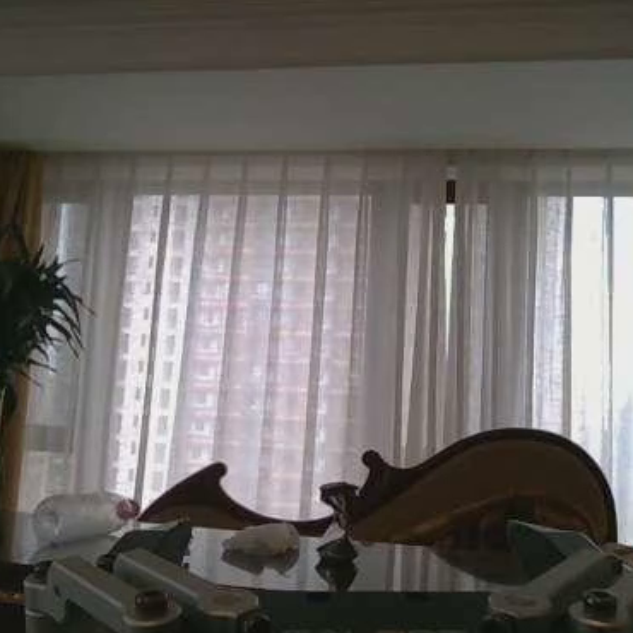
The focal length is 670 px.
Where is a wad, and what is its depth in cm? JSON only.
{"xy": [262, 539], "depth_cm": 88.2}
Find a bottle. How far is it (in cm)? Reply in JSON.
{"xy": [79, 514], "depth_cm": 86.6}
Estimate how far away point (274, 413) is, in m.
2.963
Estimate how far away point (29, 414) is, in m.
3.173
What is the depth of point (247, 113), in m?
2.612
